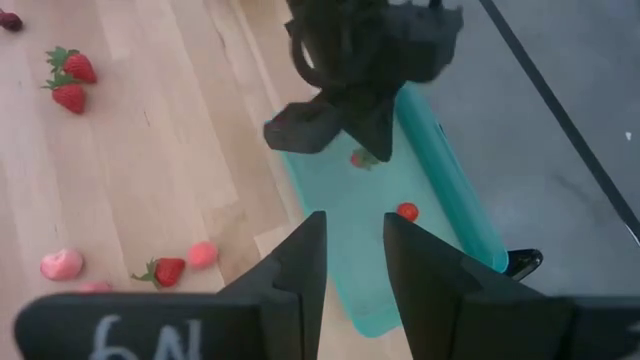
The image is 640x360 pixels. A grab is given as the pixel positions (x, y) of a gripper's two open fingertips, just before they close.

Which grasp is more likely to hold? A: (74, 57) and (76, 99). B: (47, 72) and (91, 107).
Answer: B

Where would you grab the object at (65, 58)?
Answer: [[39, 93], [110, 65]]

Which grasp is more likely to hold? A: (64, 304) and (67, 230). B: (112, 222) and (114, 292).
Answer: A

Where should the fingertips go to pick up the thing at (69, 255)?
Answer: [[61, 291], [75, 240]]

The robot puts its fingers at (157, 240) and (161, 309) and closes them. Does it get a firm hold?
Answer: Yes

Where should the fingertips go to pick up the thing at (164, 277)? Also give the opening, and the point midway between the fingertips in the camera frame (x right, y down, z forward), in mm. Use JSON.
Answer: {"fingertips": [[160, 297], [166, 249]], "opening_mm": 50, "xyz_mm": [-169, 103, 353]}

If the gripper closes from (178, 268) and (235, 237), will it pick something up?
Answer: No

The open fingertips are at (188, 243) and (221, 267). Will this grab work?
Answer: Yes

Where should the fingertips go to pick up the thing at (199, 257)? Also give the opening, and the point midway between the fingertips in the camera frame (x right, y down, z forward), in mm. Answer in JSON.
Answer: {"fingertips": [[195, 277], [214, 234]], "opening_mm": 50, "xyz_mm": [-128, 87, 364]}

